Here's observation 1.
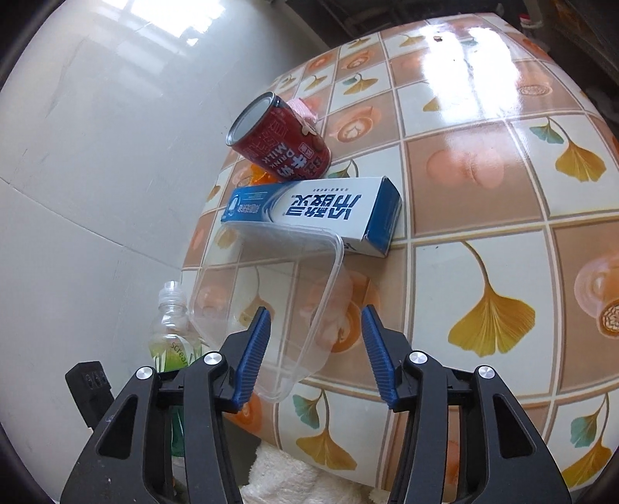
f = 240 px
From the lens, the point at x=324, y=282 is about 18 centimeters away.
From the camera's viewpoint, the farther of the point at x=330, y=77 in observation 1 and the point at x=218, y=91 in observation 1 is the point at x=218, y=91 in observation 1.
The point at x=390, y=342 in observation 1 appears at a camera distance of 9 centimeters.
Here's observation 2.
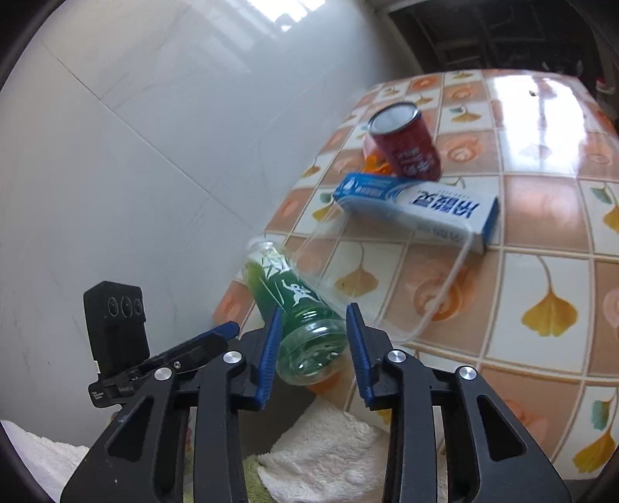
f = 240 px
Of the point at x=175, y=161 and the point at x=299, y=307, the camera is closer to the point at x=299, y=307.
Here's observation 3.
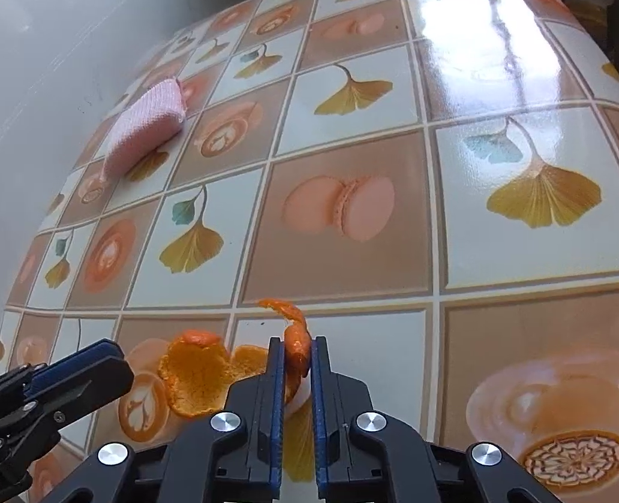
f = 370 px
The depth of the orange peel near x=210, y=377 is 14 centimeters.
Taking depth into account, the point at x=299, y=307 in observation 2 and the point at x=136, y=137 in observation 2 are 38 centimeters apart.
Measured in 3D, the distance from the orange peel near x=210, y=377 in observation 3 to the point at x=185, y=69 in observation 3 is 40 centimeters.
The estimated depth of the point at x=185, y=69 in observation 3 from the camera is 41 centimeters.
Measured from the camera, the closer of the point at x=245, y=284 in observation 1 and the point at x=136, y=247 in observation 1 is the point at x=245, y=284 in observation 1.
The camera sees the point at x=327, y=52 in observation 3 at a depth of 26 centimeters.
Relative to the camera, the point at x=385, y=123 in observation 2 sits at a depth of 21 centimeters.
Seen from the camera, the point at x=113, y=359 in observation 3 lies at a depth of 14 centimeters.
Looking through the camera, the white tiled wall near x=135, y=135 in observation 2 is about 27 centimeters away.
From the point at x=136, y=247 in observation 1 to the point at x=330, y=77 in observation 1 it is 45 centimeters.
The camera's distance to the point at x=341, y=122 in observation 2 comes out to 50 centimeters.
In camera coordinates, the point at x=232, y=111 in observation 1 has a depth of 49 centimeters.
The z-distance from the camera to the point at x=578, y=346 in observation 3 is 10 centimeters.
